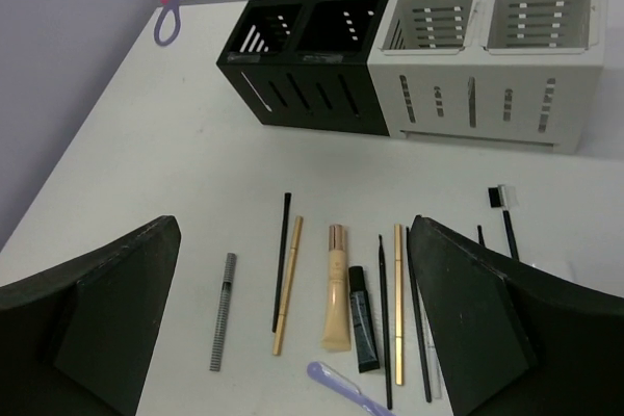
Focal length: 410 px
- If the jaws kept going straight ahead, would they pass within 5 cm of the black organizer located at (296, 52)?
= No.
- With respect to the gripper, is the tan tube located at (335, 333) located on the left or on the right?
= right
- Compute the distance between the fingertips and the thin black pencil located at (287, 196). In centimeters, please. A rough figure will do. Number only.
= 36
- Suppose you drive the end effector forward by 2 cm. Would you still come up short of the tan tube located at (335, 333)?
= Yes.
- Project the fingertip-to-black organizer located at (296, 52) vector onto the approach axis: how long is it in centimeters? A rough figure will do. Number only.
= 30
